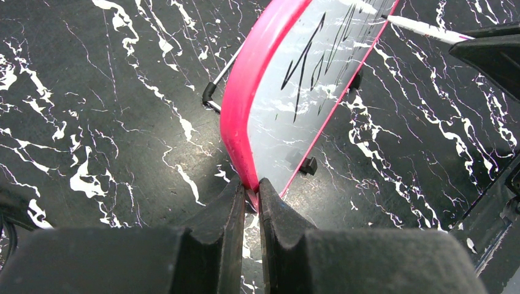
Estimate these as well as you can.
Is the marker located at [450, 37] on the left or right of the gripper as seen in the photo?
right
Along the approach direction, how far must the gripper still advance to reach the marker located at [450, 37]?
15.9 cm
